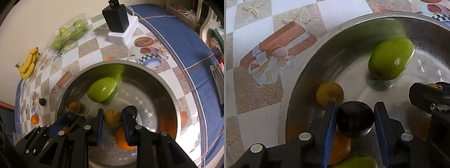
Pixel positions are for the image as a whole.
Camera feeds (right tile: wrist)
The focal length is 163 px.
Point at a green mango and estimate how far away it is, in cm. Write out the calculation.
Pixel: (390, 59)
Edges: (378, 45), (403, 70)
Span in the image = sqrt((403 - 378)^2 + (70 - 45)^2) = 35 px
Physical span ≈ 3.4 cm
Depth = focal length * physical span / span in the image = 163 * 3.4 / 35 = 15.8 cm
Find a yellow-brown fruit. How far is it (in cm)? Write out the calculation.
Pixel: (330, 94)
Edges: (315, 96), (343, 91)
Span in the image = sqrt((343 - 315)^2 + (96 - 91)^2) = 28 px
Physical span ≈ 2.5 cm
Depth = focal length * physical span / span in the image = 163 * 2.5 / 28 = 14.6 cm
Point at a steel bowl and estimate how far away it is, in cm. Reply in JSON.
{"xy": [309, 67], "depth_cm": 14.1}
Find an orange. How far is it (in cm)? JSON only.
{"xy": [341, 149], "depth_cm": 11.3}
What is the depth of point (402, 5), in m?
0.218
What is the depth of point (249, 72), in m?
0.164
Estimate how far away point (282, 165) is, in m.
0.055
